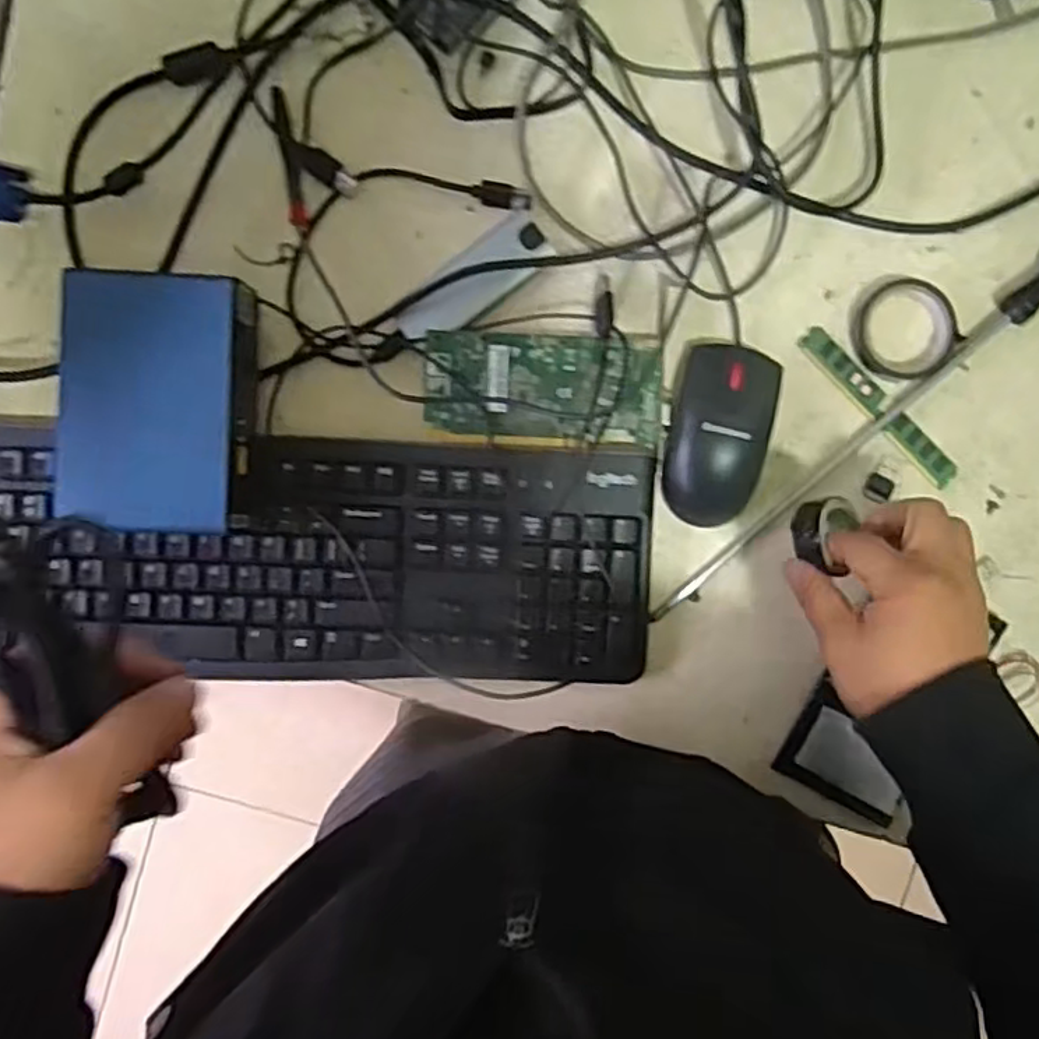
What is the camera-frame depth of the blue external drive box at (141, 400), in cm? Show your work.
Opposite edges: (153, 273), (153, 533)
True size across the view ~ 15.0 cm
Size in pixels = 533 - 273 = 260 px
Focal length ~ 840 px
Distance = focal length * true size / size in pixels = 840 * 15.0 / 260 = 48.5 cm
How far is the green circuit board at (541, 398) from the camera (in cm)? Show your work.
Opposite edges: (422, 377), (662, 393)
True size across the view ~ 14.9 cm
Size in pixels = sqrt((662 - 422)**2 + (393 - 377)**2) = 241 px
Distance = focal length * true size / size in pixels = 840 * 14.9 / 241 = 51.9 cm
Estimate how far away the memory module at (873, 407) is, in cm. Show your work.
Opposite edges: (805, 332), (953, 481)
True size across the view ~ 13.4 cm
Size in pixels = sqrt((953 - 805)**2 + (481 - 332)**2) = 210 px
Distance = focal length * true size / size in pixels = 840 * 13.4 / 210 = 53.6 cm
